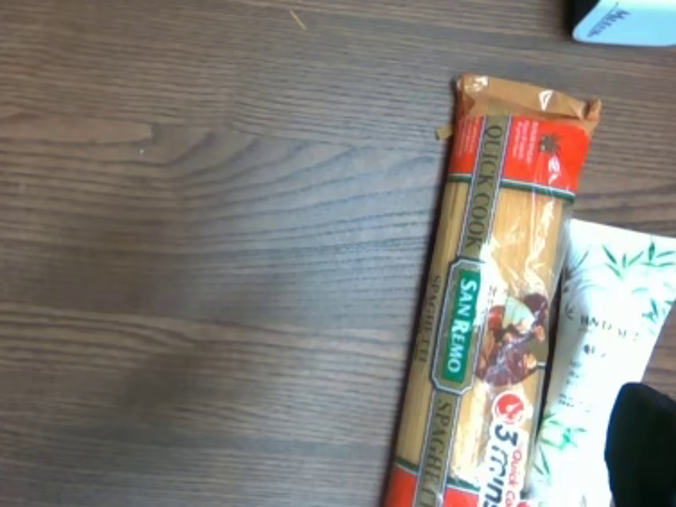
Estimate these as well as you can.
The white tube at (626, 267): how far in front of the fingers, along the direction the hand points in centimetres? Format: JSON
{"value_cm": 23.8}
How far left or right of the fingertips is the white tube at (626, 267) in centimetres? Format: JSON Count right as positive.
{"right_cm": 20.8}
